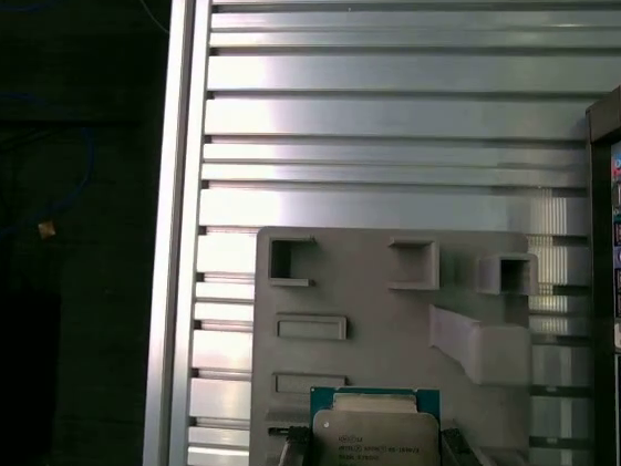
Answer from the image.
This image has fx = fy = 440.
viewer distance to the tray @ (390, 333) = 14 inches
the point at (510, 317) distance from lens = 13 inches
range to the point at (251, 27) = 15 inches
